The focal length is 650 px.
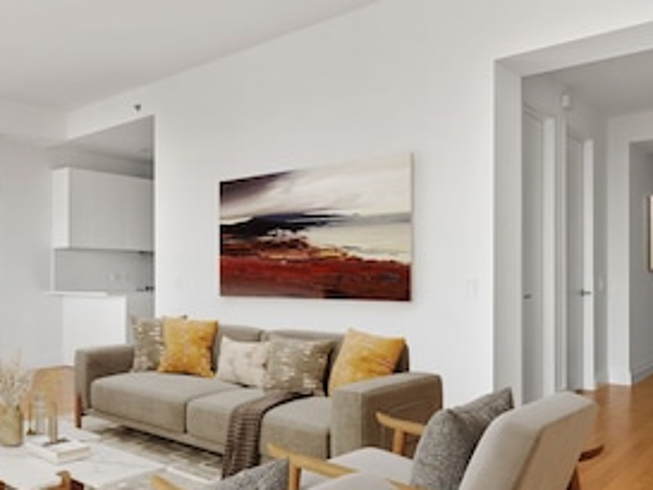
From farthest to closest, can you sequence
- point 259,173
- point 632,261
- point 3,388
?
point 632,261, point 259,173, point 3,388

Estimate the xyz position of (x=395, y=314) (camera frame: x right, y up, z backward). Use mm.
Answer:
(414, -463, -4359)

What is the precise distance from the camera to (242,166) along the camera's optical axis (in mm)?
5166

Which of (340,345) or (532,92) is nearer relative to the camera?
(340,345)

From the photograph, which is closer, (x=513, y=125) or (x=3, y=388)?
(x=3, y=388)

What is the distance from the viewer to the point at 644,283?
295 inches

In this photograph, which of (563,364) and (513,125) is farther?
(563,364)

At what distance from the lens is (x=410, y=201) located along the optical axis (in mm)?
4283

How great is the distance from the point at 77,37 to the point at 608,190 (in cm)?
525

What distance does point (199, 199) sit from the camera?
5454mm

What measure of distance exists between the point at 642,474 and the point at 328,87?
120 inches

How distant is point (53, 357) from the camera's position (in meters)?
7.13

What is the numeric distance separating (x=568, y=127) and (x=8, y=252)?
18.5 ft

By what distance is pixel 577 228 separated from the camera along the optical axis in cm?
641

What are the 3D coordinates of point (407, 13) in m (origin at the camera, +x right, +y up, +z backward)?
(0.47, 1.47, -4.42)

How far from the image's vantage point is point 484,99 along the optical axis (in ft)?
13.4

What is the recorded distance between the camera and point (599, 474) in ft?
12.5

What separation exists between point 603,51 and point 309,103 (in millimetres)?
1856

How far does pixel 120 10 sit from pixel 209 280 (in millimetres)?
2165

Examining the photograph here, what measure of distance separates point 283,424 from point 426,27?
8.63 ft

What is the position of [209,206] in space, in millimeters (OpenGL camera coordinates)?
(-1008, 311, -5388)

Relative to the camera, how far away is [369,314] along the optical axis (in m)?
4.47

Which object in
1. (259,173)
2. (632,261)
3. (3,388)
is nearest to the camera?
(3,388)
